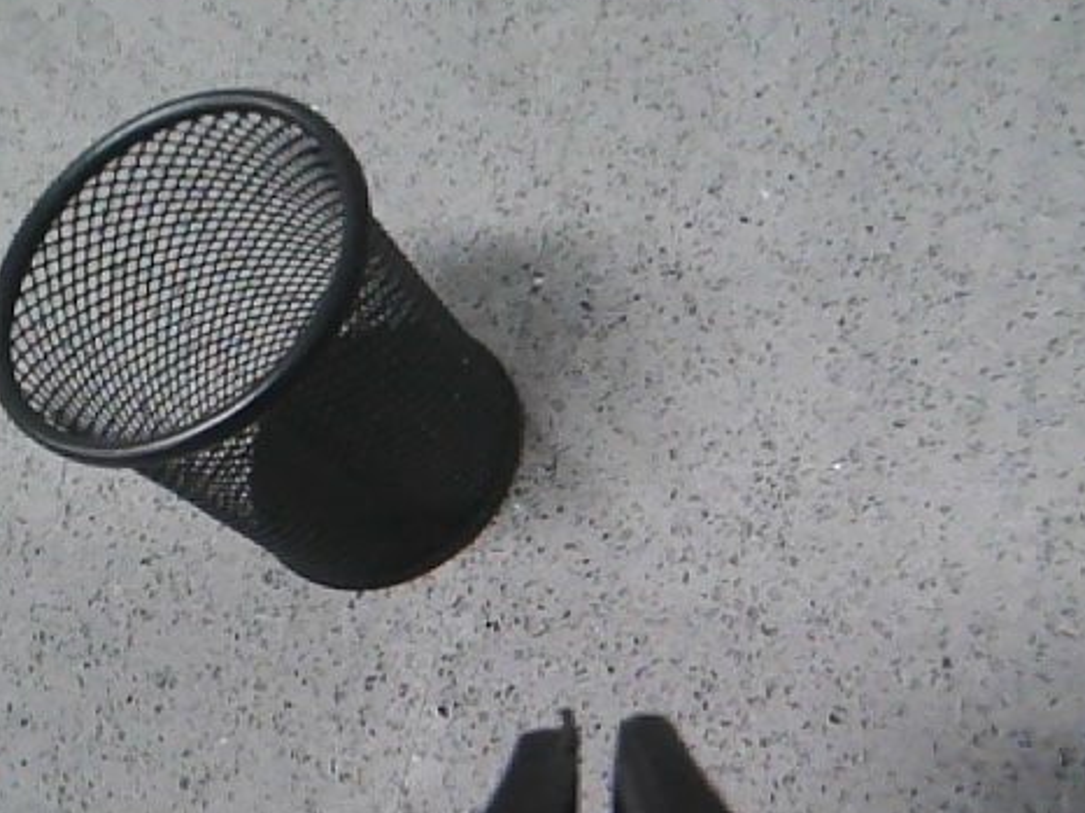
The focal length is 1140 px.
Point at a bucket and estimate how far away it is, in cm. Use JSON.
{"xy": [243, 350], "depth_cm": 31.3}
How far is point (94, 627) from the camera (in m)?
0.329
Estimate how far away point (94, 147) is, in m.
0.259
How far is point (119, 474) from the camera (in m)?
0.348
